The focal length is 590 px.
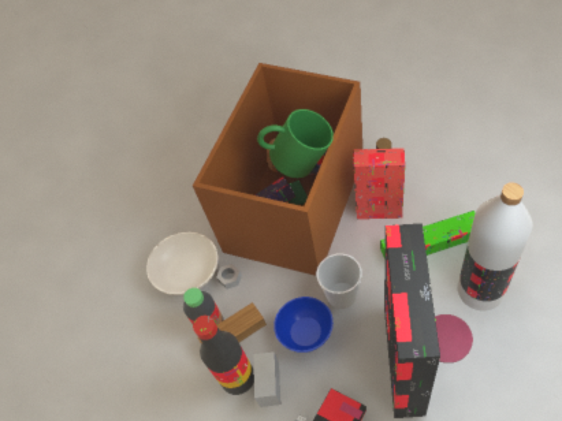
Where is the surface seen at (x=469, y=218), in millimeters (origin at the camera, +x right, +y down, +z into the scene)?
(364, 14, 1095)

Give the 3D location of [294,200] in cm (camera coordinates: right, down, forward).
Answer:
(3.0, -2.0, 117.5)

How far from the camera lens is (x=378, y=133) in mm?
1293

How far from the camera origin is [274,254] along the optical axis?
1103 millimetres

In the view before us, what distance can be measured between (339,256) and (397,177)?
17.8 centimetres

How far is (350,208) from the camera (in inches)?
46.88

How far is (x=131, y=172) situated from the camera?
1.323 metres

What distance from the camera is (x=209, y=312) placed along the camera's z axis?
1.019m

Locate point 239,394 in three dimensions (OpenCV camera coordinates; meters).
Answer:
(-0.068, 0.314, 1.008)

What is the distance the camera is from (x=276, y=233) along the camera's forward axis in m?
1.028

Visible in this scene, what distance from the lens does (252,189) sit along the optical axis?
1225mm

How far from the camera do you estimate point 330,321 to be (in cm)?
102.8

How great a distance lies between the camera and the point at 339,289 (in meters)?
1.088

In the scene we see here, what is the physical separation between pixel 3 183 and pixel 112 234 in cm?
29.6
